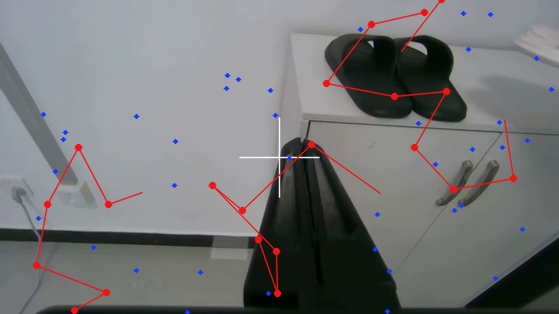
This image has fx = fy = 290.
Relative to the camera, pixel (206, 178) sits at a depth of 80.4 cm.
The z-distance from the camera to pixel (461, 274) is 63.5 cm.
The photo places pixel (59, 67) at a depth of 58.9 cm.
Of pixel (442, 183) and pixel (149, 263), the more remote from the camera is pixel (149, 263).
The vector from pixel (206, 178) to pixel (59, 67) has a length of 41.0 cm.
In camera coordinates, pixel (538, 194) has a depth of 45.5 cm.
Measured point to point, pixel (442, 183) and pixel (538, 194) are 17.8 cm apart.
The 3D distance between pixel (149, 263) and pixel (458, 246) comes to 89.6 cm.
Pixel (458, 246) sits 55.2 cm from the camera.
